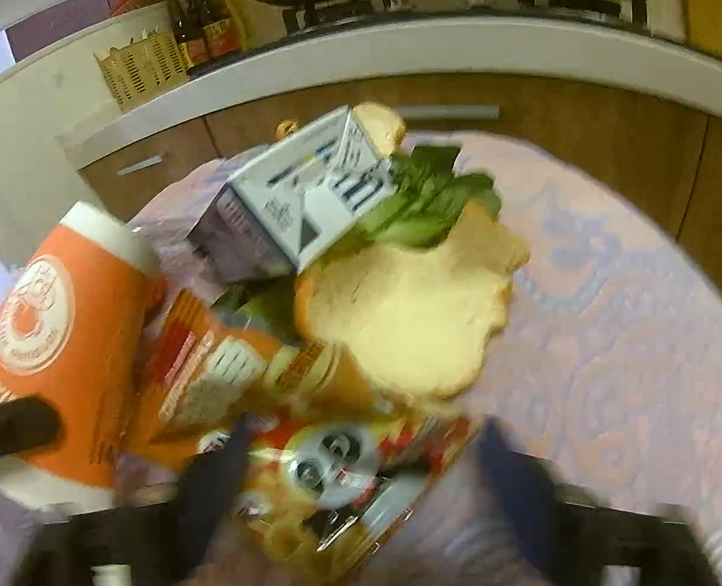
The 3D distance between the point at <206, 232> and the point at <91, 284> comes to 60 mm.
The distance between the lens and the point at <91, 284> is 109 mm.
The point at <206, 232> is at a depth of 157 mm.
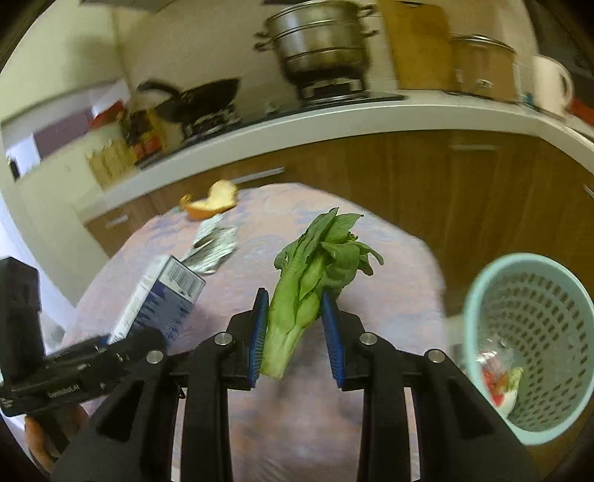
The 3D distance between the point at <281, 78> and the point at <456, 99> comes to 674 mm.
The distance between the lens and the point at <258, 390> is 149 mm.
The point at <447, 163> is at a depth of 395 mm.
